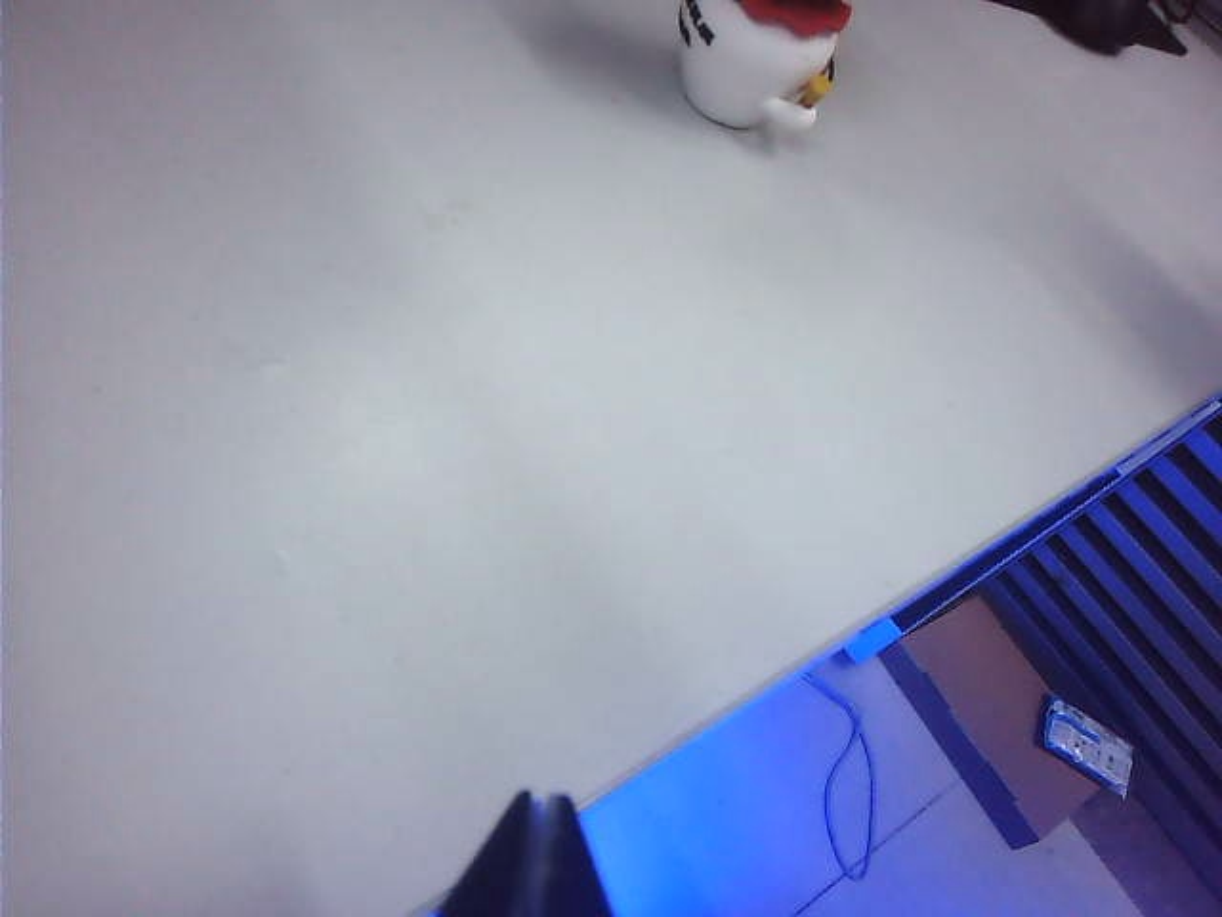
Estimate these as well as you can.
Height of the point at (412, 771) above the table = 0 centimetres
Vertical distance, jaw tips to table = 6 centimetres
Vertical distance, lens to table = 16 centimetres
